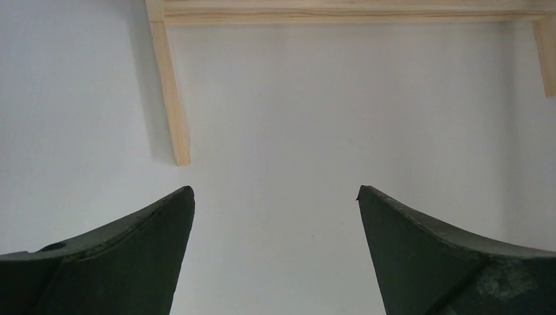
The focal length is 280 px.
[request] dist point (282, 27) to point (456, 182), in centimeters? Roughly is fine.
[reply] The distance is about 31 centimeters.
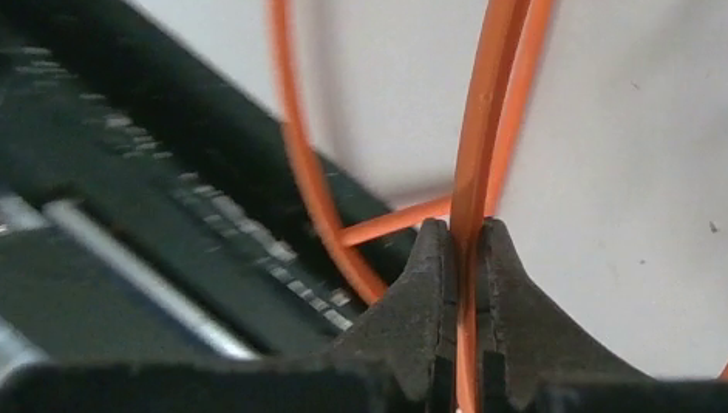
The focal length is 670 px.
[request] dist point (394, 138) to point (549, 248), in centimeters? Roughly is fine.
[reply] The distance is about 7 centimeters.
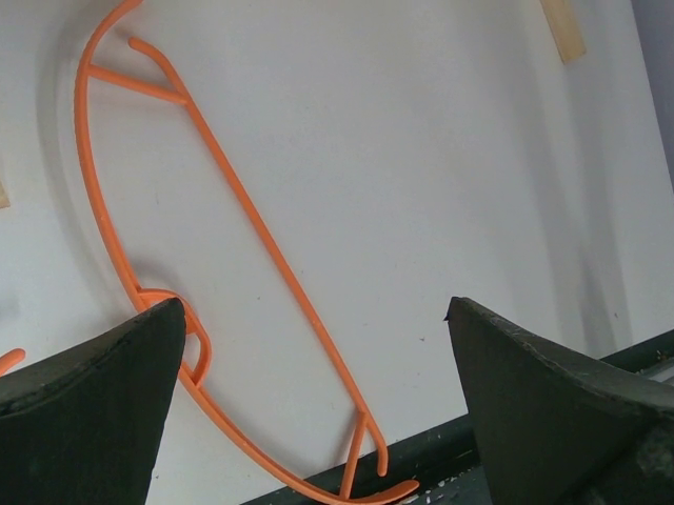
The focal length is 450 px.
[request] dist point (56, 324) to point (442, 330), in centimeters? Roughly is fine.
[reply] The distance is about 28 centimeters.
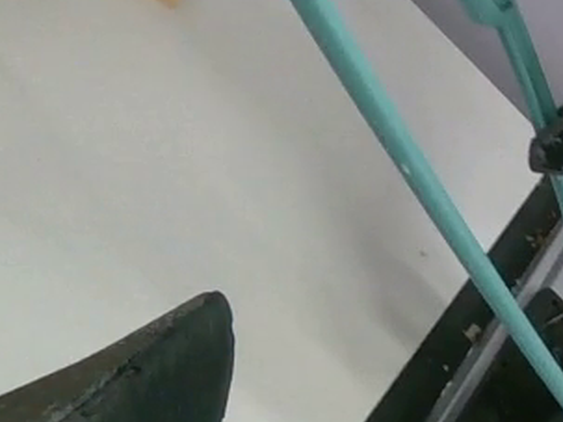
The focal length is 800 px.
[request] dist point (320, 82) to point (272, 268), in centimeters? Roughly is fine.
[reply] The distance is about 18 centimeters.
